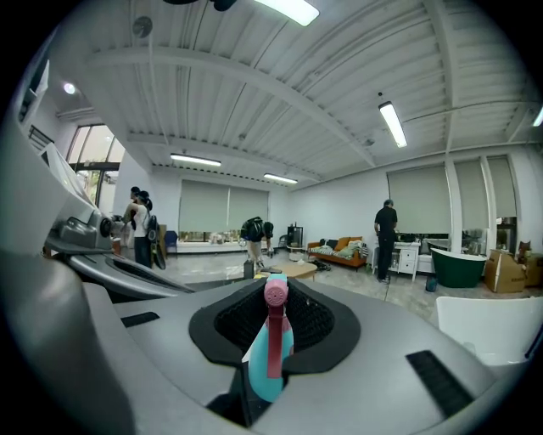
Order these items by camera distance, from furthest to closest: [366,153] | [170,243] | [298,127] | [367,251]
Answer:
[170,243]
[367,251]
[366,153]
[298,127]

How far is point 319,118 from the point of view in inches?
61.74

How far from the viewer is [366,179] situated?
10.138 feet

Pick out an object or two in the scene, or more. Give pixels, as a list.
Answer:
- spray bottle [270, 362]

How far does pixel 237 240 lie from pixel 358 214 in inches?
166.71

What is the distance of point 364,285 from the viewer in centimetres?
192.3

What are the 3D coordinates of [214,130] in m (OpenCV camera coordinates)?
(-1.184, -1.659, 2.073)

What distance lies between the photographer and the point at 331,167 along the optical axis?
3607mm

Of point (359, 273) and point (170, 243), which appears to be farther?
point (170, 243)

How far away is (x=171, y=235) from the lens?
10.972ft

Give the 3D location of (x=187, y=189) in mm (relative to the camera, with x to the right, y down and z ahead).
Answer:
(-3026, -936, 3885)

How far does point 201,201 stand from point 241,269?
2782 mm

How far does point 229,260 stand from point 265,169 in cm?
306.9

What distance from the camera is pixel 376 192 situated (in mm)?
2866

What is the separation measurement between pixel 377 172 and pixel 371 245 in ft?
6.47

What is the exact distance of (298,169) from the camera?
375.4cm

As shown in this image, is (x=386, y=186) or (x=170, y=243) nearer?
(x=386, y=186)

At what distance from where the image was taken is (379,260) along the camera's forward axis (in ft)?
6.59
